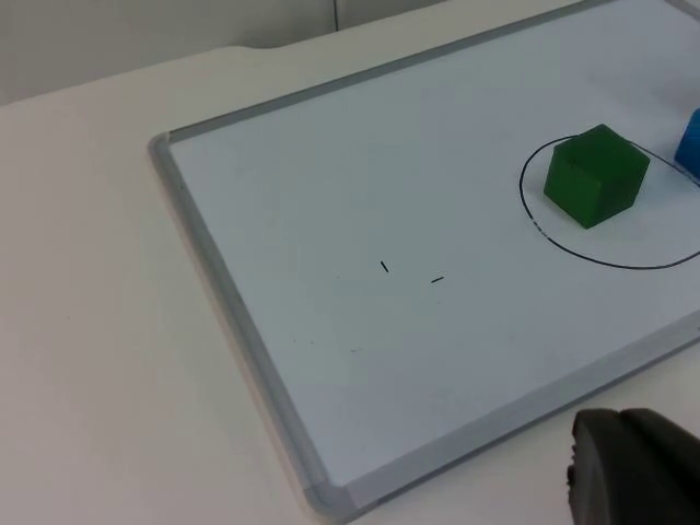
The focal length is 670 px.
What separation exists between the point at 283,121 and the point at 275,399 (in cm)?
29.7

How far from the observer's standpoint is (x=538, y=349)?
0.451m

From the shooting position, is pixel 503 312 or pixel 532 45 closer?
pixel 503 312

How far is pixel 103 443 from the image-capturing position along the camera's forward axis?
420 millimetres

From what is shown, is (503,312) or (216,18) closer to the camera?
(503,312)

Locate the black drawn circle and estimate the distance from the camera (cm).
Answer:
[613, 265], 49.7 cm

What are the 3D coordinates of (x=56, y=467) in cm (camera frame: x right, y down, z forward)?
(-18.1, 11.7, 41.1)

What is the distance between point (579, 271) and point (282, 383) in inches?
9.07

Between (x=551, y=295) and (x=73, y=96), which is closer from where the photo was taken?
(x=551, y=295)

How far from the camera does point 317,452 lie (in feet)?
1.343

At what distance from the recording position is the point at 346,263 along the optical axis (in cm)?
50.9

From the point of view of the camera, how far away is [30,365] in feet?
1.510

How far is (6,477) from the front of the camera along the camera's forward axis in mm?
408

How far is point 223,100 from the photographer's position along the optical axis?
2.157 feet

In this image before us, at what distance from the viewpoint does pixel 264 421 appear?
425 mm

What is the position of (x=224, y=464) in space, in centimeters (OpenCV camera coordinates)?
(-7.8, 11.5, 40.7)

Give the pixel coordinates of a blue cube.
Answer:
(691, 142)

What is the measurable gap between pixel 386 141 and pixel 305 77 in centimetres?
13.5

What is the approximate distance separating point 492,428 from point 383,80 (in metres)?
0.385

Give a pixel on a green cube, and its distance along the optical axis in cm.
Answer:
(596, 175), 48.4 cm
